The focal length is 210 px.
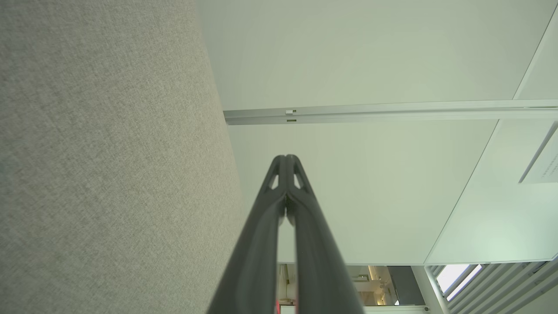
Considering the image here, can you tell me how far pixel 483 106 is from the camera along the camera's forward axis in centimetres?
70.9

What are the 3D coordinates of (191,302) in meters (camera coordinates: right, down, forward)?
(-0.115, 0.199, 0.271)

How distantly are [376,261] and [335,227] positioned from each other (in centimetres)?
40.9

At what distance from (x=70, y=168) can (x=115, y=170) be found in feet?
0.11

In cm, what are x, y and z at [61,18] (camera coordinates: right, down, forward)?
(-13.9, -8.4, 12.5)

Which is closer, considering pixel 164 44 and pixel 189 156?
pixel 164 44

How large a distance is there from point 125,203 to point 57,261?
0.06 meters

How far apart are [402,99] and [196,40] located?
2.176 ft

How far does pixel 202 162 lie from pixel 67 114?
0.19m

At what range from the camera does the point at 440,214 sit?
1009mm

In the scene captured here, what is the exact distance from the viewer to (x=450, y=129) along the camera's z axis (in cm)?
76.6

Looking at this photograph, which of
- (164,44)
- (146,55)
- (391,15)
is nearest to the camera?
(146,55)

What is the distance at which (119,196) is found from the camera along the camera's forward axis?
0.555ft

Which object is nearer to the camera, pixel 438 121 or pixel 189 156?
pixel 189 156

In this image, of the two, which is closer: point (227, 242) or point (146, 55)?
point (146, 55)

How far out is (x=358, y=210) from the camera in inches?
40.14

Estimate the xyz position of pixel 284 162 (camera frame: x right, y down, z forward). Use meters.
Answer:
(0.002, 0.005, 0.096)

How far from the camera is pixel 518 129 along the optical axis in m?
0.75

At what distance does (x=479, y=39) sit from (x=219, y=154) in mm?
792

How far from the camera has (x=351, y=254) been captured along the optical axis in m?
1.22

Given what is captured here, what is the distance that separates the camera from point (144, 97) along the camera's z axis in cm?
19.7

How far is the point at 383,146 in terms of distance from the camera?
81.9 cm

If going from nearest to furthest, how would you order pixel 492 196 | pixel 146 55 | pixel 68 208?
pixel 68 208 → pixel 146 55 → pixel 492 196
